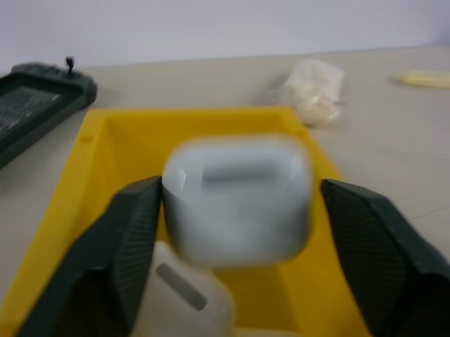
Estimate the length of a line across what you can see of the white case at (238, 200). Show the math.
Real span ≈ 4.8 cm
Opposite edges: (166, 207), (312, 194)
Apparent span = √((312 − 166)² + (207 − 194)²) = 147 px
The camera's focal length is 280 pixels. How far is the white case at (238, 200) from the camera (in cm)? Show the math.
Depth = focal length × real span ÷ apparent span = 280 × 4.8 ÷ 147 = 9.1 cm
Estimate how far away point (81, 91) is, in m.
0.360
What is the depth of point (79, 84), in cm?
36.3
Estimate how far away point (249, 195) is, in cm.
8.7
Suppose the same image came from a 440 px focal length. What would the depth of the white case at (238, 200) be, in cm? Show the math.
Depth = focal length × real span ÷ apparent span = 440 × 4.8 ÷ 147 = 14.4 cm
